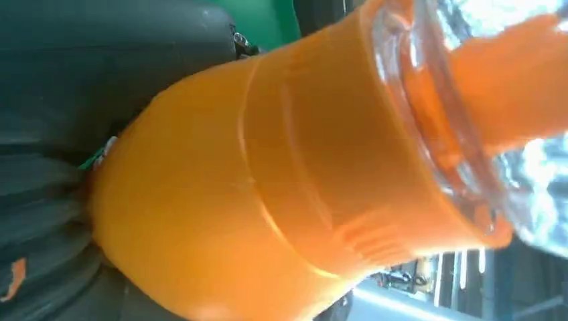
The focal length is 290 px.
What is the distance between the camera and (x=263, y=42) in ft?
1.901
